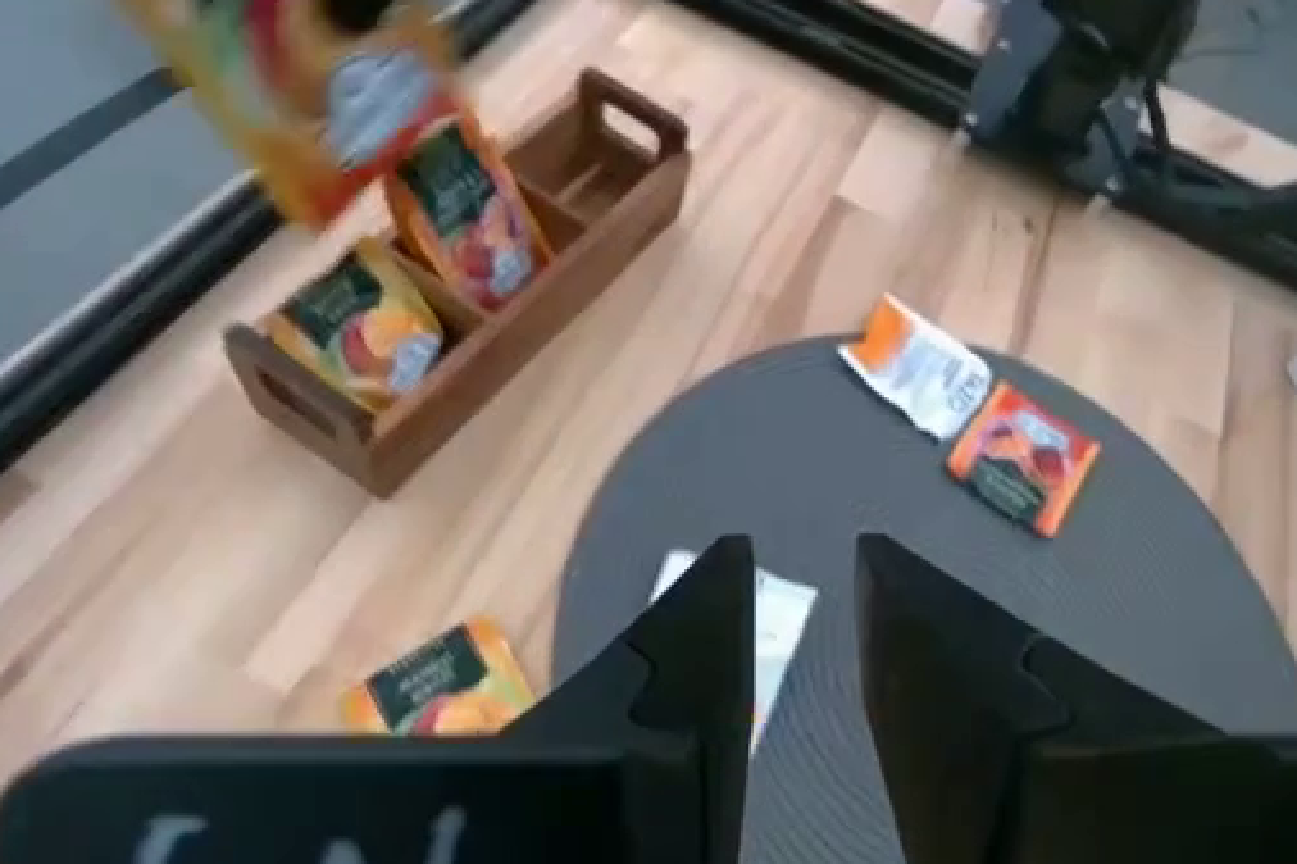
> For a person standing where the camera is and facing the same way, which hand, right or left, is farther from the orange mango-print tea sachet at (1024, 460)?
left
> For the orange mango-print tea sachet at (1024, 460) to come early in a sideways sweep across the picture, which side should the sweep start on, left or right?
right
